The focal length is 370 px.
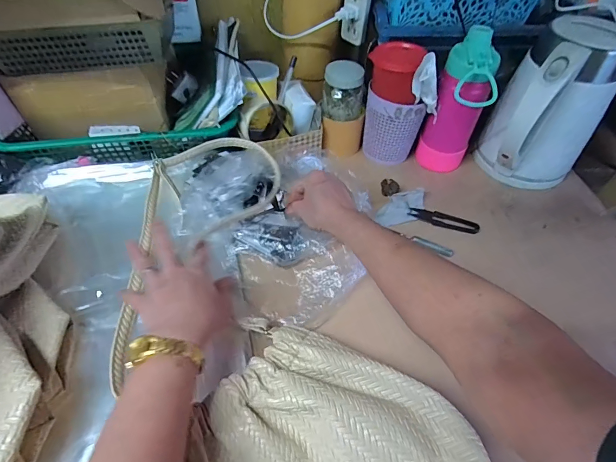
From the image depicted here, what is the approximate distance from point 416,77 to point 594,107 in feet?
0.83

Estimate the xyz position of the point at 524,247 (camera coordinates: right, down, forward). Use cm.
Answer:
(31.4, 2.4, 53.1)

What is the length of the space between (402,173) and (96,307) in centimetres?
49.4

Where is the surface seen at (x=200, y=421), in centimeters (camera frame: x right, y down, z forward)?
(-9.3, 16.5, 31.8)

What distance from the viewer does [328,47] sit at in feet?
2.04

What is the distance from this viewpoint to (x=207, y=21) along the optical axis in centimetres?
64.8

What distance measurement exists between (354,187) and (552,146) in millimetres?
302

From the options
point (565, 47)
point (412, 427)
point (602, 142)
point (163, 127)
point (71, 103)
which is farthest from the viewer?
point (602, 142)

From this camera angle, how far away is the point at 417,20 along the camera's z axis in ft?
1.80

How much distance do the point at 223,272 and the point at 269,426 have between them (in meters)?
0.20

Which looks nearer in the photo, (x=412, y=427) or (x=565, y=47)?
(x=412, y=427)

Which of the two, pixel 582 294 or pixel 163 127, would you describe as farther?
pixel 163 127

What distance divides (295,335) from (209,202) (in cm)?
21.4

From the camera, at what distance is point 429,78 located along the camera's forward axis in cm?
48.7

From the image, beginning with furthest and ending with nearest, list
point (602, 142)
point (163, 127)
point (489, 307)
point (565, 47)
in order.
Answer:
1. point (602, 142)
2. point (163, 127)
3. point (565, 47)
4. point (489, 307)

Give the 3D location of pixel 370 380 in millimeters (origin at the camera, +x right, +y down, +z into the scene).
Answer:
(60, 146, 356)

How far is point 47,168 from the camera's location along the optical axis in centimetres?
52.7

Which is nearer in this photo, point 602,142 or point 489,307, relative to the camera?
point 489,307

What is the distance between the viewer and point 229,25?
23.79 inches

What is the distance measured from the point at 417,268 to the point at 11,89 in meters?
0.59

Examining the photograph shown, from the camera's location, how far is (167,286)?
364 mm

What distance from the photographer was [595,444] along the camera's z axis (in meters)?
0.19

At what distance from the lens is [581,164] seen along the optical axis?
2.374 feet
